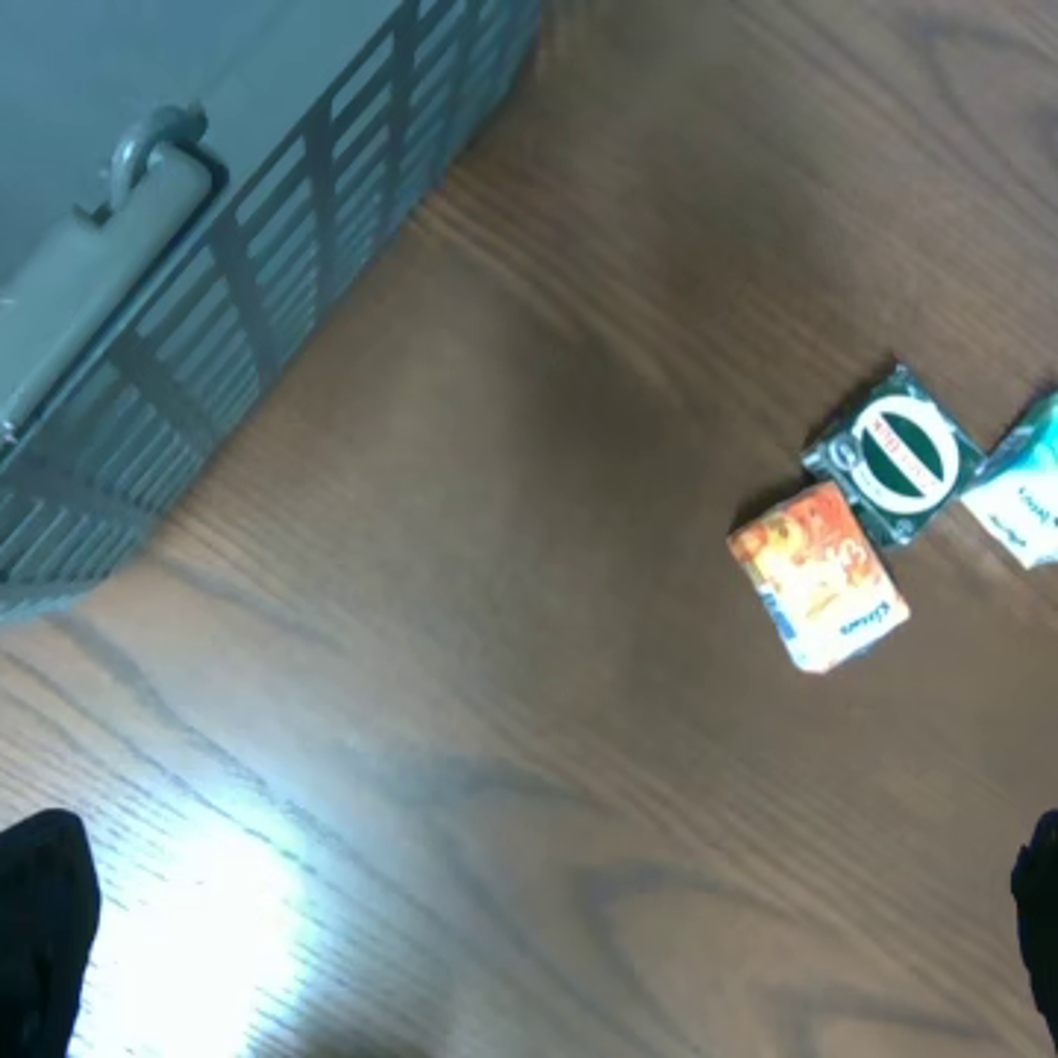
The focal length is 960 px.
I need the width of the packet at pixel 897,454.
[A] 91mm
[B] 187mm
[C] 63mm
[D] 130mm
C

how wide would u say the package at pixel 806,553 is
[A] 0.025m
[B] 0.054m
B

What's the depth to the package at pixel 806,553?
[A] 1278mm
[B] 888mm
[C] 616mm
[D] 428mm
D

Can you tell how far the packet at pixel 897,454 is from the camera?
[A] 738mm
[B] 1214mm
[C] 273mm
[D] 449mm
D

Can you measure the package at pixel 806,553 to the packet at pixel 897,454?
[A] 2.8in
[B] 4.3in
A

